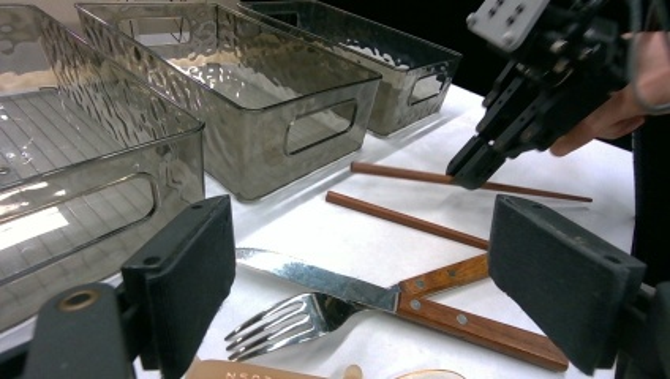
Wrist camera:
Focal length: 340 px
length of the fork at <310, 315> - 6.6 centimeters
